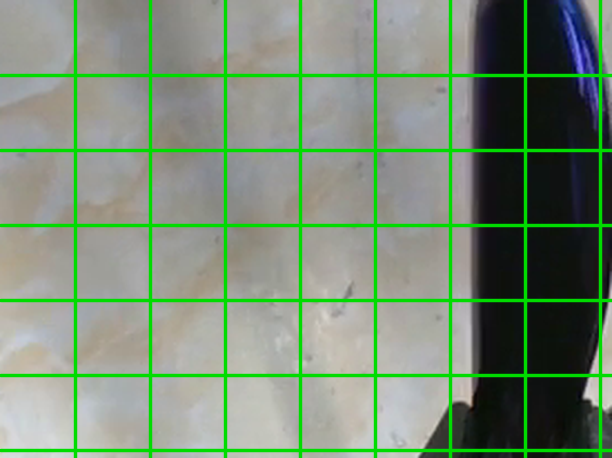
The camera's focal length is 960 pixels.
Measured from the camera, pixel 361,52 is 26.9 centimeters away.
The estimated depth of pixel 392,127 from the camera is 27.7 centimeters.
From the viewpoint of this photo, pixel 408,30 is 27.4 centimeters away.
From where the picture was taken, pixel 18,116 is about 23.4 centimeters away.
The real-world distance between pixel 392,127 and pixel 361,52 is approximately 2.3 centimeters.
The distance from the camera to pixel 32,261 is 24.0 centimeters.
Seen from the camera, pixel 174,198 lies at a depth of 25.3 centimeters.
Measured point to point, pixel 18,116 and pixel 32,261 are 3.3 centimeters apart.
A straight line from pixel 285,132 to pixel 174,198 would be 3.4 centimeters long.
